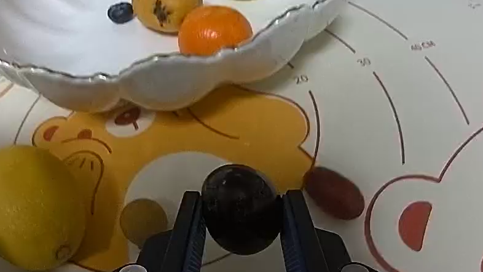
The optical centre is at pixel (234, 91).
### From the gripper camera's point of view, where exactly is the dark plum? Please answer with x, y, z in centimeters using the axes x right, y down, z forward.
-0.1, 3.1, 10.7

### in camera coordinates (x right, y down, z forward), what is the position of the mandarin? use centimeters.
-1.5, -4.3, 21.9

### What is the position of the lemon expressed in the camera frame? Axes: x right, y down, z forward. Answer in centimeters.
-8.7, 4.3, 13.3

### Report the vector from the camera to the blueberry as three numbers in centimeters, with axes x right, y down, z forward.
-9.8, -7.0, 28.7

